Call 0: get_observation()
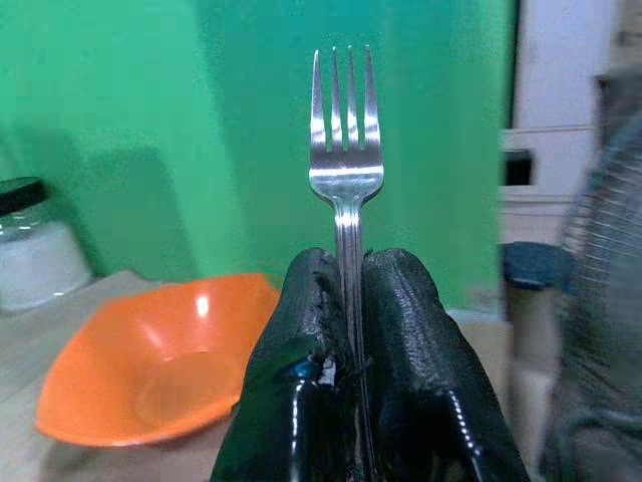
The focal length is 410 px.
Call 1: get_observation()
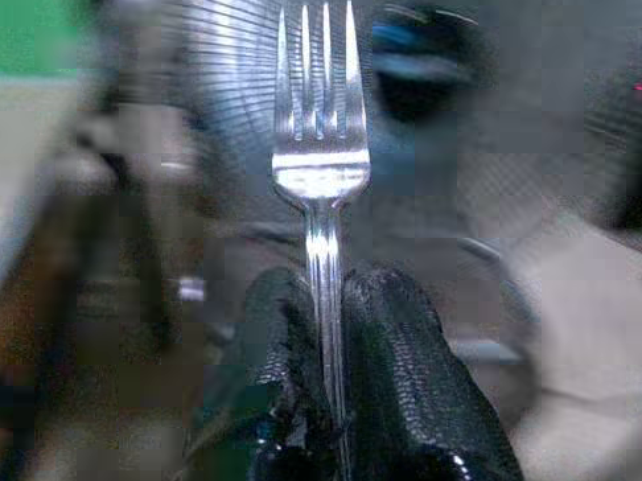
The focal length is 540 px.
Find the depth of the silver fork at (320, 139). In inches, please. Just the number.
4.8
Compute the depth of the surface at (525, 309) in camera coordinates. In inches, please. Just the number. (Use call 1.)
25.1
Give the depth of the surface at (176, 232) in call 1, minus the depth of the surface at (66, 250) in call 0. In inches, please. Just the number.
12.5
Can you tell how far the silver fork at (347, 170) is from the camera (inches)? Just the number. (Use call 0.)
4.6
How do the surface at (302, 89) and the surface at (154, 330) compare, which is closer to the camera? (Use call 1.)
surface at (302, 89)
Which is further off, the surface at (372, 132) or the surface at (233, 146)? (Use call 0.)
surface at (233, 146)
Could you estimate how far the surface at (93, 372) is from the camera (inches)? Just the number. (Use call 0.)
12.5
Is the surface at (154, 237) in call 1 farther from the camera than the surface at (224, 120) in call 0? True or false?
True
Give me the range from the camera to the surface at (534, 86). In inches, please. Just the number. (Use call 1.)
17.4
